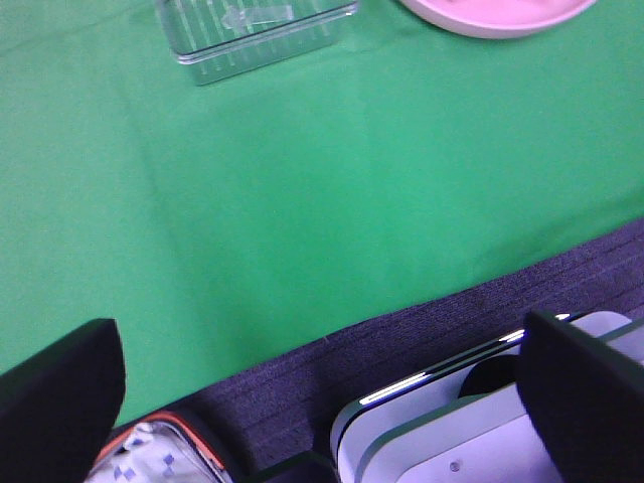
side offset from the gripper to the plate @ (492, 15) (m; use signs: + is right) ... +0.140
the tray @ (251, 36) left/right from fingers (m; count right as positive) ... -0.043
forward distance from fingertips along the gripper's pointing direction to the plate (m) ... 0.321
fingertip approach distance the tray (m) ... 0.260
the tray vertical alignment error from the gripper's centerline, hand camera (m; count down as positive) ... -0.068
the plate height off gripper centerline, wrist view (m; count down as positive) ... -0.083
